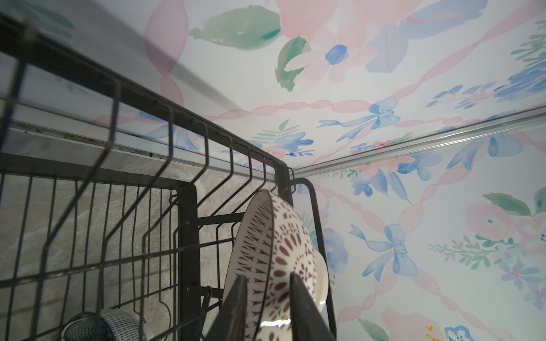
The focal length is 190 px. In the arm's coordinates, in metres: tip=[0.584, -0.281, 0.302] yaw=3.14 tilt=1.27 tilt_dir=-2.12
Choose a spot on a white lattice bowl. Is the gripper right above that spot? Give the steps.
White lattice bowl: pixel (273, 250)
Going straight down, the gripper lands at: (269, 281)
Offset right in the image ≈ -0.004 m
Offset up in the image ≈ 0.013 m
Image right, in the arm's axes = (cos(yaw), sin(yaw)) = (cos(3.14), sin(3.14)) = (-1.000, 0.002)
Image up, in the arm's axes = (-sin(yaw), cos(yaw)) = (-0.002, -1.000)
Move = offset right × image right + offset up × image up = -0.004 × (-1.000, 0.002) + 0.013 × (-0.002, -1.000) = (0.004, -0.013) m
Target = tip + move = (0.584, -0.281) + (0.004, -0.013) = (0.588, -0.294) m
Length of the move = √(0.004² + (-0.013)²) = 0.014 m
Lined up (within 0.02 m)? 0.014 < 0.02, so yes
